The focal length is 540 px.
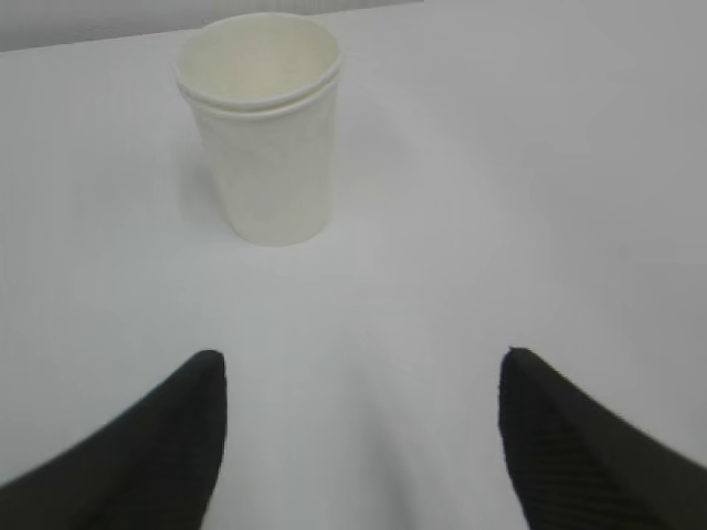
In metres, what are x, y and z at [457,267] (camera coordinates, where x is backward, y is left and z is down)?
(-0.254, -0.049, 0.010)

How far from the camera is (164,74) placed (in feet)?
1.249

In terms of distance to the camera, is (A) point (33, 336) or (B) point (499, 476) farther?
(A) point (33, 336)

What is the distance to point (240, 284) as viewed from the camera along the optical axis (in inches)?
9.74

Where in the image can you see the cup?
(267,133)

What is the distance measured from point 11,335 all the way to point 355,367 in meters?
0.143

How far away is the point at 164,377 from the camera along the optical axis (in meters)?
0.214

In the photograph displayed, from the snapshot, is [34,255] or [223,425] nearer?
[223,425]

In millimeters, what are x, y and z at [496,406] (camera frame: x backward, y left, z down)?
(-204, -53, 60)

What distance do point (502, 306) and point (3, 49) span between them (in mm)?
429

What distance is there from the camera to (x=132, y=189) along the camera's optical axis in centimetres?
29.4

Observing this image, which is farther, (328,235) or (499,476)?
(328,235)

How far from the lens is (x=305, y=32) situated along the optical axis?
247mm

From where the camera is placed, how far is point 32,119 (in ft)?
1.115

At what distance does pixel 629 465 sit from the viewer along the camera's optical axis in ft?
0.243

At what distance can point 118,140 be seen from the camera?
325mm

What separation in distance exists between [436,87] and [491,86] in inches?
1.43

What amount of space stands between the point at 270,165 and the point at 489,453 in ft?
0.451
